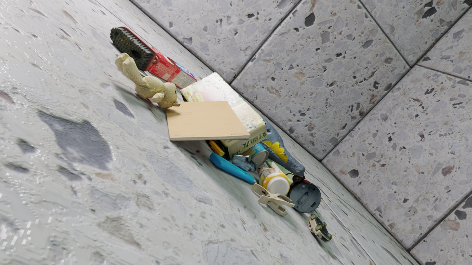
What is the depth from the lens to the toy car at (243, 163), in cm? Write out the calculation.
Opposite edges: (232, 156), (256, 168)
Actual span parallel to the image plane ≈ 6.2 cm
Span in pixels = √((256 - 232)² + (168 - 156)²) = 27 px
Focal length ≈ 340 px
Depth = focal length · actual span / span in pixels = 340 · 6.2 / 27 = 78.1 cm
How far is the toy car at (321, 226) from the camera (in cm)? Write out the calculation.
Opposite edges: (308, 219), (331, 239)
Actual span parallel to the image plane ≈ 7.4 cm
Span in pixels = √((331 - 308)² + (239 - 219)²) = 30 px
Depth = focal length · actual span / span in pixels = 340 · 7.4 / 30 = 83.9 cm
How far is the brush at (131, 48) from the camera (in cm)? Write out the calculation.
Opposite edges: (111, 29), (150, 64)
Actual span parallel to the image plane ≈ 14.2 cm
Span in pixels = √((150 - 111)² + (64 - 29)²) = 52 px
Depth = focal length · actual span / span in pixels = 340 · 14.2 / 52 = 92.8 cm
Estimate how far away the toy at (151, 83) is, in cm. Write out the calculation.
Opposite edges: (115, 62), (180, 104)
Actual span parallel to the image plane ≈ 15.7 cm
Span in pixels = √((180 - 115)² + (104 - 62)²) = 77 px
Depth = focal length · actual span / span in pixels = 340 · 15.7 / 77 = 69.3 cm
